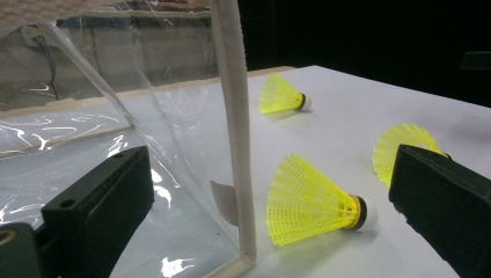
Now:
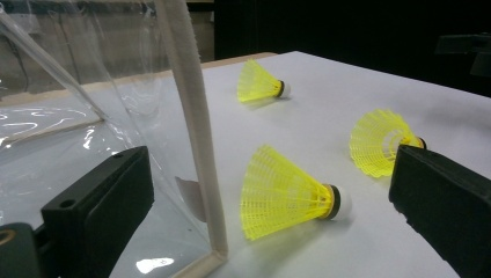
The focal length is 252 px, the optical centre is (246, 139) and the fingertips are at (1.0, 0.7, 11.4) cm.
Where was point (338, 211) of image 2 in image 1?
[364, 223]
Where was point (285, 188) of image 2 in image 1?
[311, 197]
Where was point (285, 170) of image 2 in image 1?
[311, 180]
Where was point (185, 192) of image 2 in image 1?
[219, 196]
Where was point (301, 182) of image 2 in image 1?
[328, 192]
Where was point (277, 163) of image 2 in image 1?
[304, 173]
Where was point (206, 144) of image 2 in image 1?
[245, 149]
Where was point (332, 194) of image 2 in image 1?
[358, 204]
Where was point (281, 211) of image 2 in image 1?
[308, 219]
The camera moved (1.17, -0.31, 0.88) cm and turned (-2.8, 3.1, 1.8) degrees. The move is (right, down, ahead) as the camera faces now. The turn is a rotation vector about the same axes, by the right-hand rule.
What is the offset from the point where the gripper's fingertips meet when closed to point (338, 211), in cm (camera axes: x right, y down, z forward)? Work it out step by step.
In image 1: (364, 223)
Lens distortion: small, but there's too little parallax to triangulate reliably
Depth by eye ≈ 18.2 cm
Right of the camera = (x - centre x) × depth / focal length = (338 - 246) × 18.2 / 252 = 6.6 cm
Down from the camera = (y - centre y) × depth / focal length = (211 - 139) × 18.2 / 252 = 5.2 cm
Offset = (right, down, depth) - fingertips = (6.6, 5.2, 18.2) - (1.0, 0.7, 11.4) = (5.6, 4.5, 6.8) cm
Is that point where the fingertips would close? no
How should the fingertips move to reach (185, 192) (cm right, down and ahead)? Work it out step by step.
In image 1: (219, 196)
Lens distortion: small
Corrected for the turn = (219, 196) rotated by (2.8, -3.1, -1.8) degrees = (207, 185)
Shift in x = 207 - 185 = 22 px
Pixels from centre = 207 - 246 = -39 px
Depth = (focal length × move right - pixels from centre × move ahead) / shift = (252 × 1.17 - (-39) × 0.88) / 22 = (294.84 - (-34.32)) / 22 = 329.16 / 22 = 15.0 cm
Right of the camera = (x - centre x) × depth / focal length = (185 - 246) × 15.0 / 252 = -3.6 cm
Down from the camera = (y - centre y) × depth / focal length = (192 - 139) × 15.0 / 252 = 3.2 cm
Offset = (right, down, depth) - fingertips = (-3.6, 3.2, 15.0) - (1.0, 0.7, 11.4) = (-4.6, 2.5, 3.6) cm
Is that point where the fingertips would close? no
